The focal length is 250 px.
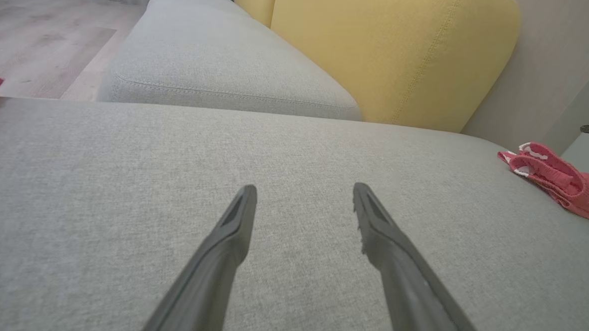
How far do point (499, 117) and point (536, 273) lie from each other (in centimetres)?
63.0

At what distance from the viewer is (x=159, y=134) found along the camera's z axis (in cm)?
22.5

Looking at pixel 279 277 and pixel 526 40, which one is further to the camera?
pixel 526 40

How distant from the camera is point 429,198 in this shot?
0.236 m

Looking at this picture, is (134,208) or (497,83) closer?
(134,208)

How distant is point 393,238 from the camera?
0.074 meters

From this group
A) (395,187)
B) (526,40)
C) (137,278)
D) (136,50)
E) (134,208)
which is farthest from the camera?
(526,40)

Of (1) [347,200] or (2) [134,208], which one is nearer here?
(2) [134,208]

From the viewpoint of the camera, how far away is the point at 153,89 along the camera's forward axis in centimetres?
42.0

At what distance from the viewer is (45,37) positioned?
135.5cm

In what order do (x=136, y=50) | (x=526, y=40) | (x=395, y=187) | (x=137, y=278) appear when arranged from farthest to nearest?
(x=526, y=40) → (x=136, y=50) → (x=395, y=187) → (x=137, y=278)

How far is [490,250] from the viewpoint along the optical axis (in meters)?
0.196

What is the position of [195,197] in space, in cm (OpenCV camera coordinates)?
(-6.8, 2.2, 16.9)

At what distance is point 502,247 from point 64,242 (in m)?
0.315

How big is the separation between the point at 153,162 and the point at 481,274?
10.36 inches

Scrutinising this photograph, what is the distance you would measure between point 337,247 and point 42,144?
0.751ft

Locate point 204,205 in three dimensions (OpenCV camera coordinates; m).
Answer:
(-0.060, 0.027, 0.165)

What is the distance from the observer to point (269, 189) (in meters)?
0.193

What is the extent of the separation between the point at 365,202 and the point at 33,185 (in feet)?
0.644

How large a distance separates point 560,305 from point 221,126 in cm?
34.0

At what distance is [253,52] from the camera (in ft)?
2.004

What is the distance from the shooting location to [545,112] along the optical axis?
0.560 metres

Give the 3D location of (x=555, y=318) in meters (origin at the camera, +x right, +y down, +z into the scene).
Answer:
(0.192, 0.113, 0.158)
